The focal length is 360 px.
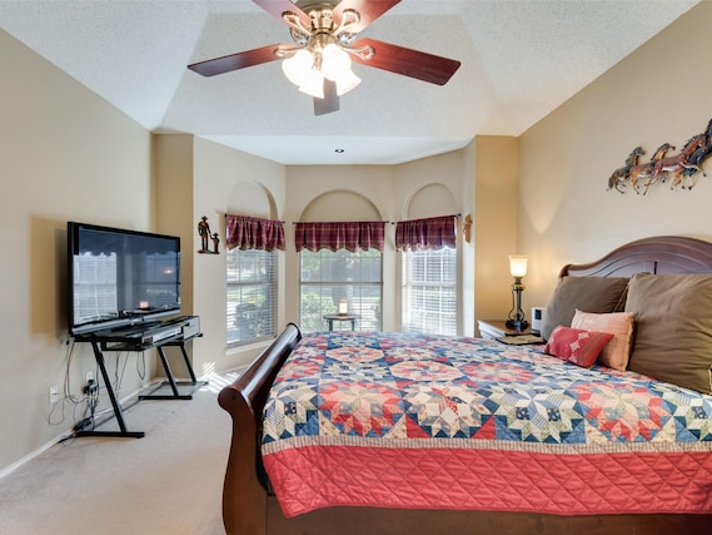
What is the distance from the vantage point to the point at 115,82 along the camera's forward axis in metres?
2.85

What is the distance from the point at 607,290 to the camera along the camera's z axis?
2.27m

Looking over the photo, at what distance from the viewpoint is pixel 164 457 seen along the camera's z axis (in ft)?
7.65

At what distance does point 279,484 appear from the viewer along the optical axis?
1356 millimetres

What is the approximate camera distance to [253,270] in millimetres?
4627

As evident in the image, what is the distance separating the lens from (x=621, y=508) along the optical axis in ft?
4.51

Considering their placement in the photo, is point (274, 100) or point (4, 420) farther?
point (274, 100)

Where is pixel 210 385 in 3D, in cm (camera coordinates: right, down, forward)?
(-153, 123, 368)

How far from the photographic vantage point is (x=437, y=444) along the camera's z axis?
1405 millimetres

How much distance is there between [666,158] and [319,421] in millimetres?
2505

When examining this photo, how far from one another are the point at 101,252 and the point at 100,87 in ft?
4.52

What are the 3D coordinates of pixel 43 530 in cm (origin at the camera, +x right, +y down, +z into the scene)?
(-153, 128, 168)

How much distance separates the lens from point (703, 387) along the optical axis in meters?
1.54

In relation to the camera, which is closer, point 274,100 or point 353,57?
point 353,57

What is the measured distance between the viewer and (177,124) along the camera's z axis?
3.58 metres

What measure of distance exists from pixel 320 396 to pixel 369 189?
3793 millimetres

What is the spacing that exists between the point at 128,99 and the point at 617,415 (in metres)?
4.03

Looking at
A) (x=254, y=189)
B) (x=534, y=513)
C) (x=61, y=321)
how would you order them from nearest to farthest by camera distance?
(x=534, y=513)
(x=61, y=321)
(x=254, y=189)

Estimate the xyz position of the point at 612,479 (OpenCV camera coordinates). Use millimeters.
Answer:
(967, 799, 1379)

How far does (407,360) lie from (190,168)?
122 inches

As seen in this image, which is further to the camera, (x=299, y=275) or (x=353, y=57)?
(x=299, y=275)

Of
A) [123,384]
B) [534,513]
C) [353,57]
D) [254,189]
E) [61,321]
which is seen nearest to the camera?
[534,513]

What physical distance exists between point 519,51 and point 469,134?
998 mm
